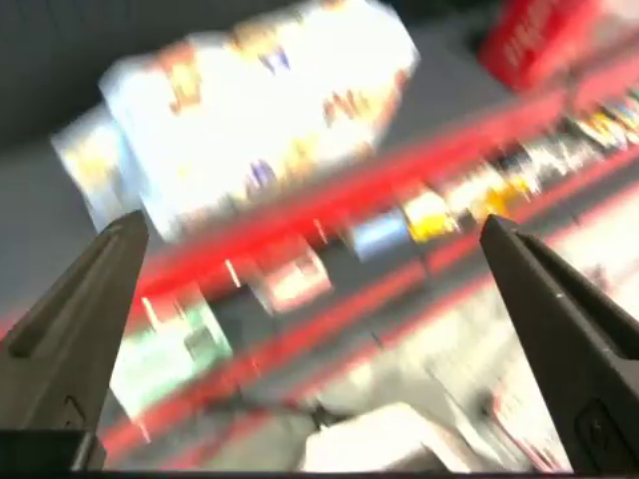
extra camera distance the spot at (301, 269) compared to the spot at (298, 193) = 38 centimetres
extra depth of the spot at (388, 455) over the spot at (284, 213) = 60 centimetres
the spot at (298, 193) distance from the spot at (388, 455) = 80 centimetres
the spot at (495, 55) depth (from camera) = 47 centimetres
